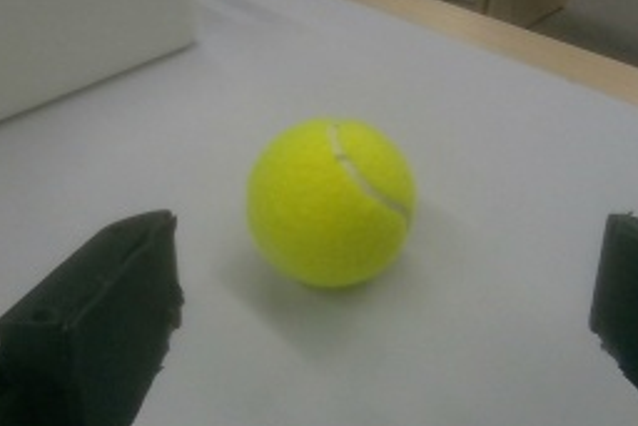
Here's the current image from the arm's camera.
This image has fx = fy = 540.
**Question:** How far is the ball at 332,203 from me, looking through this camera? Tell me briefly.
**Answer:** It's about 19cm away.

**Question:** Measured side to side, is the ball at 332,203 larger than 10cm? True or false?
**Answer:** false

